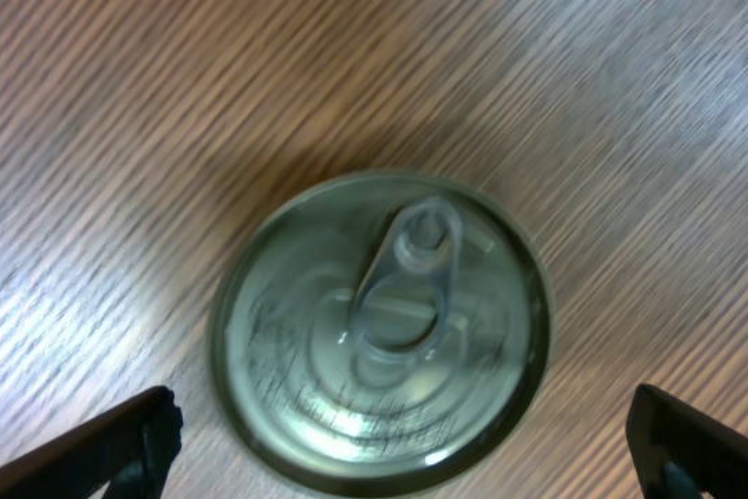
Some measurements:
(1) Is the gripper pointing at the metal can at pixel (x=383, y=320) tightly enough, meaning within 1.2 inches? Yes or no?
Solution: yes
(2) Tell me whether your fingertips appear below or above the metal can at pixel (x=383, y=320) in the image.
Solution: below
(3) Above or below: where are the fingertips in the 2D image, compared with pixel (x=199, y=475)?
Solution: above
